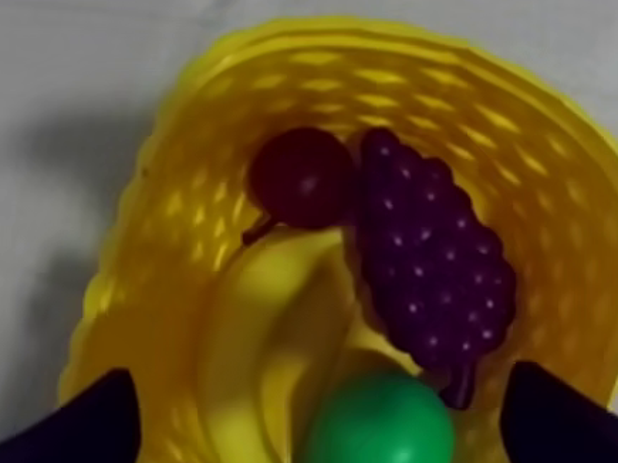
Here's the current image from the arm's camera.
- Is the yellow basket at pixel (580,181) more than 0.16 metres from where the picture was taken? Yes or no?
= yes
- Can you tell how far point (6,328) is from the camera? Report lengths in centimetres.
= 31.4
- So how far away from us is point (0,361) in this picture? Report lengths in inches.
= 12.4
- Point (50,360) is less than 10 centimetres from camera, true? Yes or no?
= no
